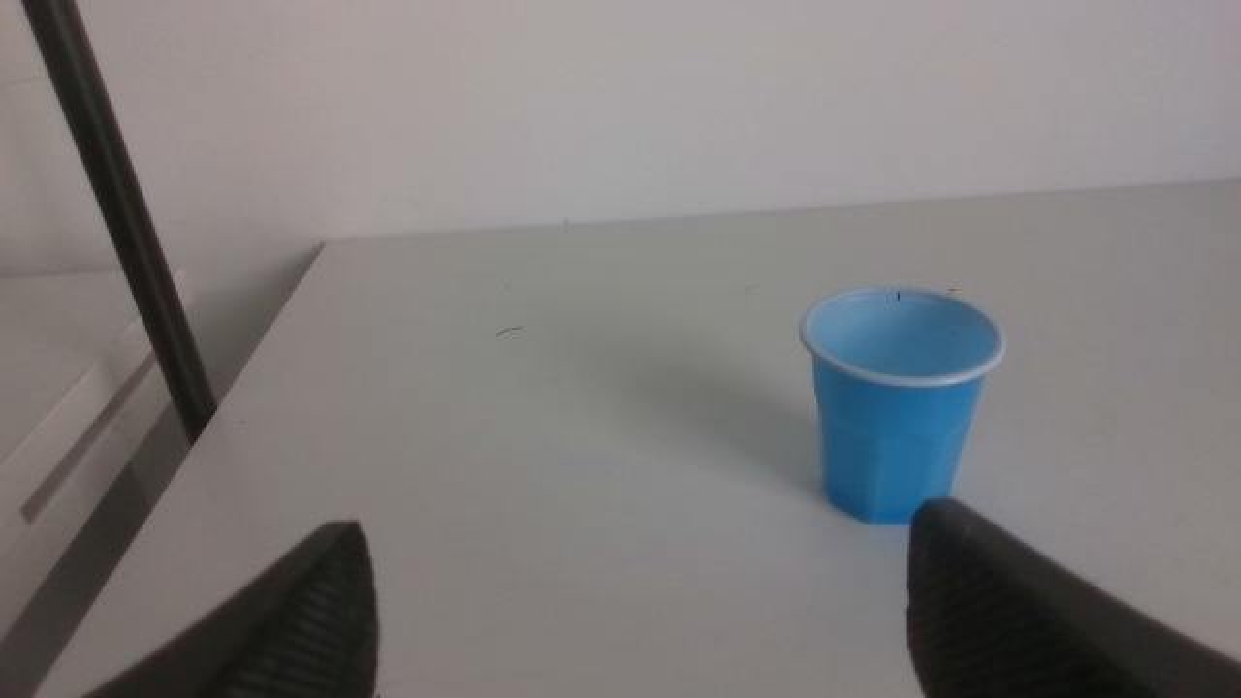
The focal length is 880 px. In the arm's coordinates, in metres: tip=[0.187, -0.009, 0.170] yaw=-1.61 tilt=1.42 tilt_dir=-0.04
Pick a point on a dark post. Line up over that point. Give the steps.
Dark post: pixel (121, 214)
Spot straight below the gripper: below the picture
Error right in the picture ≈ -0.243 m
Error up in the picture ≈ 0.314 m
Picture right, in the arm's axes = (cos(yaw), sin(yaw)) = (cos(-1.61), sin(-1.61)) = (-0.039, -0.999)
Picture up, in the arm's axes = (-sin(yaw), cos(yaw)) = (0.999, -0.039)
Move = error right · picture right + error up · picture up = -0.243 · (-0.039, -0.999) + 0.314 · (0.999, -0.039) = (0.323, 0.231) m
New position = tip + move = (0.187, -0.009) + (0.323, 0.231) = (0.510, 0.222) m
Length of the move = √(0.323² + 0.231²) = 0.397 m
Lined up to begin with (within 0.02 m)? 0.397 ≥ 0.02, so no
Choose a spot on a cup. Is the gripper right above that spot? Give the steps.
Cup: pixel (902, 402)
Spot straight below the gripper: below the picture
Error right in the picture ≈ 0.097 m
Error up in the picture ≈ 0.178 m
Picture right, in the arm's axes = (cos(yaw), sin(yaw)) = (cos(-1.61), sin(-1.61)) = (-0.039, -0.999)
Picture up, in the arm's axes = (-sin(yaw), cos(yaw)) = (0.999, -0.039)
Move = error right · picture right + error up · picture up = 0.097 · (-0.039, -0.999) + 0.178 · (0.999, -0.039) = (0.174, -0.104) m
New position = tip + move = (0.187, -0.009) + (0.174, -0.104) = (0.361, -0.113) m
Length of the move = √(0.174² + (-0.104)²) = 0.203 m
Lined up (within 0.02 m)? 0.203 ≥ 0.02, so no
